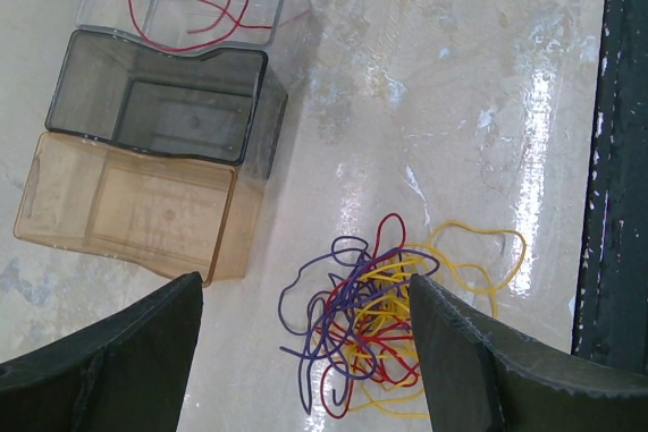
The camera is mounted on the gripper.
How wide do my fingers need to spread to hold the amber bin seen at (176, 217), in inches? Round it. 4 inches
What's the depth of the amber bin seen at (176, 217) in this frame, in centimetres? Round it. 36 centimetres
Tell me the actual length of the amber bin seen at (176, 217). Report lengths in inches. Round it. 7 inches
